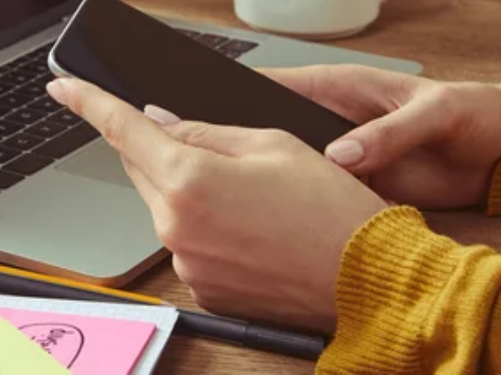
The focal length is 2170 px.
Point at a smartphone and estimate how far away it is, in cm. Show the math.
Location: (180, 73)
Edges: (66, 31), (343, 134)
Size in pixels = √((343 − 66)² + (134 − 31)²) = 296 px
Actual size ≈ 13.4 cm
Depth = focal length × actual size / size in pixels = 2170 × 13.4 / 296 = 98.2 cm
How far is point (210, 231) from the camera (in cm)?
89.9
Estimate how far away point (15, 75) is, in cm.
113.9
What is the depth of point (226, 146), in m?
0.928
